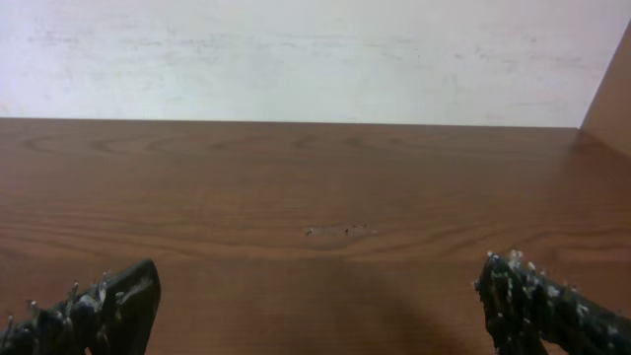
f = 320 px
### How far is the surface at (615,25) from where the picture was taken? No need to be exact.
The camera is separated from the surface at (615,25) by 53 centimetres.

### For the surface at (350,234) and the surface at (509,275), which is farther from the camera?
Out of the surface at (350,234) and the surface at (509,275), the one further from the camera is the surface at (350,234).

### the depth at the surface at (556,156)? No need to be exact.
The estimated depth of the surface at (556,156) from the camera is 52 centimetres.

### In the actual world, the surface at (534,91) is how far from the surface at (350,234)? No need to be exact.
The distance from the surface at (534,91) to the surface at (350,234) is 49 centimetres.

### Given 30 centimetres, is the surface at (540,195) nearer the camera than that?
Nope.

